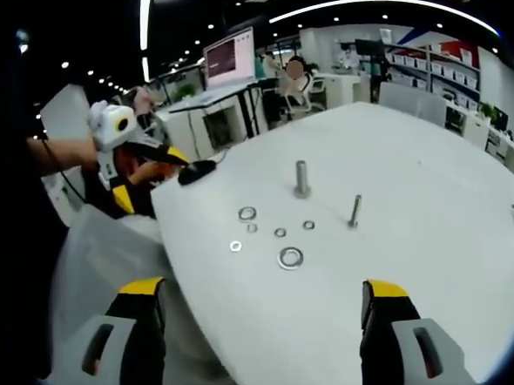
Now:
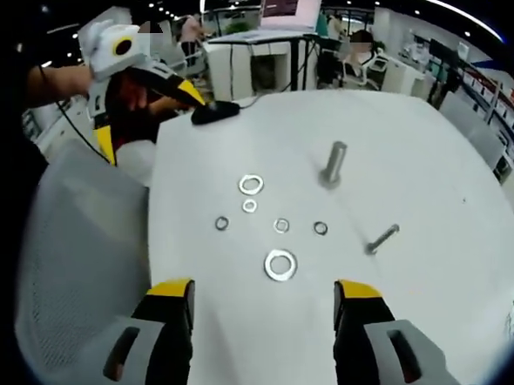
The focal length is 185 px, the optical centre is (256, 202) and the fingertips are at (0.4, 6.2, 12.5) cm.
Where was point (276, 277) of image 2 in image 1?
[289, 267]
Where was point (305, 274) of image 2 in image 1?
[311, 259]
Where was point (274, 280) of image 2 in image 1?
[290, 270]
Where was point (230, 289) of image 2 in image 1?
[259, 288]
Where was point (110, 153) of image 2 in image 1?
[131, 207]
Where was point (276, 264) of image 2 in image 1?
[286, 259]
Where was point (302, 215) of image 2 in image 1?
[292, 221]
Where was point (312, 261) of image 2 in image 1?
[312, 248]
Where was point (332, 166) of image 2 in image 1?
[301, 181]
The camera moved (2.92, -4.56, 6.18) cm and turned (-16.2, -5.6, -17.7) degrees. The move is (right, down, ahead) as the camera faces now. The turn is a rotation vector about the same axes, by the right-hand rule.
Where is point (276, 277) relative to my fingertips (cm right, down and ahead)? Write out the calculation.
Same point in image 1: (289, 267)
Lens distortion: small
Without the rotation = (289, 267) rotated by (16.2, 5.6, 17.7) degrees = (292, 223)
Shift in y = 223 - 277 = -54 px
Pixels from centre = 223 - 202 = 21 px
Depth = (focal length · move down - pixels from centre · move ahead) / shift = (185 · (-4.56) - 21 · 6.18) / (-54) = (-843.6 - 129.78) / (-54) = -973.38 / (-54) = 18.0 cm
Right of the camera ≈ 2.1 cm
Down from the camera ≈ 7.8 cm
From the fingertips = (right, down, depth) - fingertips = (2.1, 7.8, 18.0) - (0.4, 6.2, 12.5) = (1.7, 1.6, 5.5) cm
Is that point where the fingertips would close? no
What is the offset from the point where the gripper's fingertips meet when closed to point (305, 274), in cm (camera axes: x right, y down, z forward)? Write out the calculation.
Same point in image 1: (311, 259)
Lens distortion: small
Without the rotation = (311, 259) rotated by (16.2, 5.6, 17.7) degrees = (316, 223)
Shift in y = 223 - 274 = -51 px
Pixels from centre = 223 - 202 = 21 px
Depth = (focal length · move down - pixels from centre · move ahead) / shift = (185 · (-4.56) - 21 · 6.18) / (-51) = (-843.6 - 129.78) / (-51) = -973.38 / (-51) = 19.1 cm
Right of the camera ≈ 5.5 cm
Down from the camera ≈ 8.1 cm
From the fingertips = (right, down, depth) - fingertips = (5.5, 8.1, 19.1) - (0.4, 6.2, 12.5) = (5.1, 1.9, 6.6) cm
Is that point where the fingertips would close? no
